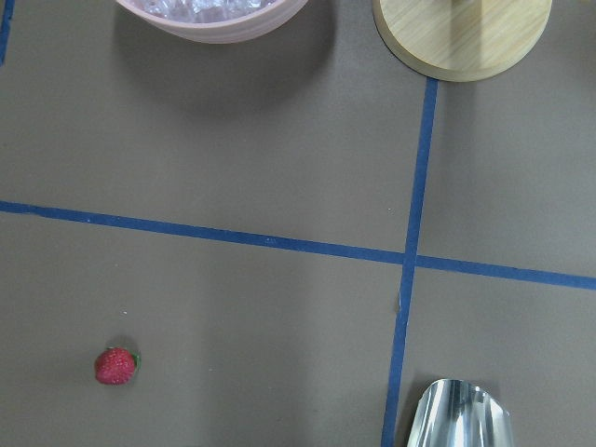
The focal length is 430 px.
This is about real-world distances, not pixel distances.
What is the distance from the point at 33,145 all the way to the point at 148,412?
264mm

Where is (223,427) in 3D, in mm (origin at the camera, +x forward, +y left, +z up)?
(371, 65, -178)

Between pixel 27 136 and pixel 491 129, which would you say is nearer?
pixel 491 129

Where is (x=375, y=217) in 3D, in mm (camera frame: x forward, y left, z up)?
(370, -66, 4)

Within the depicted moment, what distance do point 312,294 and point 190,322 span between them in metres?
0.11

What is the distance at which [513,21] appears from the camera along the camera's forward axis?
0.36 m

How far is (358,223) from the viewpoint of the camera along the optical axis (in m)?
0.37

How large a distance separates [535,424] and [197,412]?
283 mm

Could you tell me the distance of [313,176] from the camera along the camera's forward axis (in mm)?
376

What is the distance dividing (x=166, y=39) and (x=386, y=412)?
0.38 meters

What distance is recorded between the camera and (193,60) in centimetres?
38.9

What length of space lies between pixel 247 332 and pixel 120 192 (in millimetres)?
170

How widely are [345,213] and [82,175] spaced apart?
0.791 ft

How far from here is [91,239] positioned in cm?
38.8

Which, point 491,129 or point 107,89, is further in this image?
point 107,89

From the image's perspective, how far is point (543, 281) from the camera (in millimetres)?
357

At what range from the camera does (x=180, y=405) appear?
1.231ft

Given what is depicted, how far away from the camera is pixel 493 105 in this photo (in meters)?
0.37

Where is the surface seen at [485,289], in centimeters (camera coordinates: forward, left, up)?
(36.0, -15.6, -5.6)

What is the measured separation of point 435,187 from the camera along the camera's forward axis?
0.37 meters
